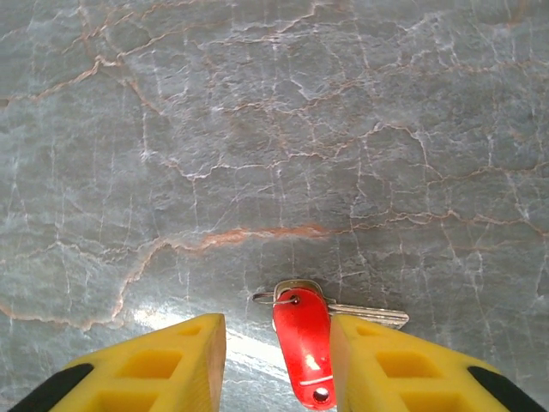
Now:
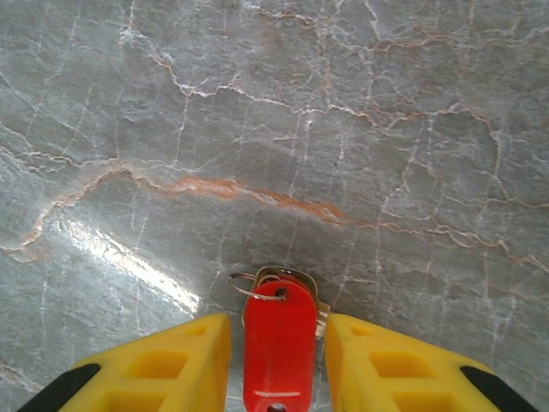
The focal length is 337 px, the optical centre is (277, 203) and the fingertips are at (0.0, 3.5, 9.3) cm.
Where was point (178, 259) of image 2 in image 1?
[218, 296]
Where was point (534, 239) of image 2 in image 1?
[476, 201]
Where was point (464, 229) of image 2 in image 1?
[418, 211]
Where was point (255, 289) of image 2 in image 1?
[275, 301]
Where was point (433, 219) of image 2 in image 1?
[391, 211]
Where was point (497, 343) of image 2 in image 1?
[479, 293]
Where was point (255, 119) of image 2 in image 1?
[241, 181]
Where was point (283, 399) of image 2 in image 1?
[322, 383]
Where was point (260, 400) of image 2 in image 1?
[305, 388]
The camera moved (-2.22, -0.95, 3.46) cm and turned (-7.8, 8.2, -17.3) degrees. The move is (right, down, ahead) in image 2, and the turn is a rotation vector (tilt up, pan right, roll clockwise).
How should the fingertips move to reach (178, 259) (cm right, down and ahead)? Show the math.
In image 1: (218, 296)
Lens distortion: small
Without the rotation = (218, 296) rotated by (7.8, -8.2, 17.3) degrees = (150, 222)
Parallax in y = 222 - 259 = -37 px
Pixels from centre = 222 - 203 = 19 px
Depth = (focal length * move down - pixels from centre * move ahead) / parallax = (337 * (-0.95) - 19 * 3.46) / (-37) = (-320.15 - 65.74) / (-37) = -385.89 / (-37) = 10.4 cm
Right of the camera = (x - centre x) * depth / focal length = (178 - 277) * 10.4 / 337 = -3.1 cm
Down from the camera = (y - centre y) * depth / focal length = (259 - 203) * 10.4 / 337 = 1.7 cm
Offset = (right, down, depth) - fingertips = (-3.1, 1.7, 10.4) - (0.0, 3.5, 9.3) = (-3.1, -1.8, 1.1) cm
Would closing now pinch that exact spot? no
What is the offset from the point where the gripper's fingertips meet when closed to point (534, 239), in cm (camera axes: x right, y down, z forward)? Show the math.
In image 1: (476, 201)
Lens distortion: small
Without the rotation = (476, 201) rotated by (7.8, -8.2, 17.3) degrees = (415, 206)
Parallax in x = 415 - 534 = -119 px
Pixels from centre = 415 - 277 = 138 px
Depth = (focal length * move right - pixels from centre * move ahead) / parallax = (337 * (-2.22) - 138 * 3.46) / (-119) = (-748.14 - 477.48) / (-119) = -1225.62 / (-119) = 10.3 cm
Right of the camera = (x - centre x) * depth / focal length = (534 - 277) * 10.3 / 337 = 7.9 cm
Down from the camera = (y - centre y) * depth / focal length = (239 - 203) * 10.3 / 337 = 1.1 cm
Offset = (right, down, depth) - fingertips = (7.9, 1.1, 10.3) - (0.0, 3.5, 9.3) = (7.9, -2.4, 1.0) cm
Would closing now pinch that exact spot? no
